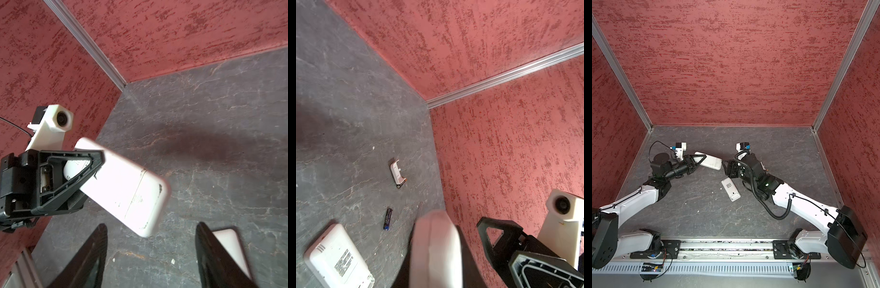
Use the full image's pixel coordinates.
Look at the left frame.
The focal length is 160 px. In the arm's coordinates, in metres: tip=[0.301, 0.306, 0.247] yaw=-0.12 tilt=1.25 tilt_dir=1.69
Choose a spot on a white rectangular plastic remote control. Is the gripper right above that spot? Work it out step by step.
White rectangular plastic remote control: pixel (120, 186)
Going straight down, the gripper lands at: (237, 264)
Gap right in the picture ≈ -0.053 m
Gap up in the picture ≈ 0.052 m
Picture right, in the arm's axes = (cos(yaw), sin(yaw)) = (cos(-0.12), sin(-0.12)) = (0.993, -0.120)
Picture up, in the arm's axes = (-sin(yaw), cos(yaw)) = (0.120, 0.993)
Move = gap right * picture right + gap up * picture up = -0.053 * (0.993, -0.120) + 0.052 * (0.120, 0.993) = (-0.046, 0.058) m
Goal = tip + move = (0.301, 0.306) + (-0.046, 0.058) = (0.255, 0.364) m
Distance to move = sqrt((-0.046)^2 + 0.058^2) = 0.074 m
Lined up (within 0.02 m)? 0.074 >= 0.02, so no
